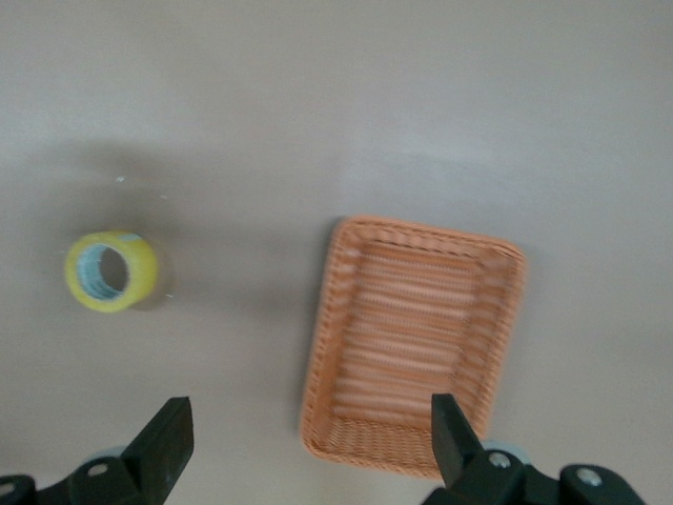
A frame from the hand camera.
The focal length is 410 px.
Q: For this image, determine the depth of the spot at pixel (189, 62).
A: 21.5 inches
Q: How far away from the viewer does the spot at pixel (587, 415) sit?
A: 23.4 inches
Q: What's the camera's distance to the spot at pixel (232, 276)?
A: 23.2 inches
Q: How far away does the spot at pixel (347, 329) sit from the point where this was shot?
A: 23.2 inches
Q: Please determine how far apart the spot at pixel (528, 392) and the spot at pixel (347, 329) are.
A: 11.1 inches
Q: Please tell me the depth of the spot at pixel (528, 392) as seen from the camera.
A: 23.4 inches
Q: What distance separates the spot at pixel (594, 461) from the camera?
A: 23.8 inches
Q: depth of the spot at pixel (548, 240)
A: 22.0 inches
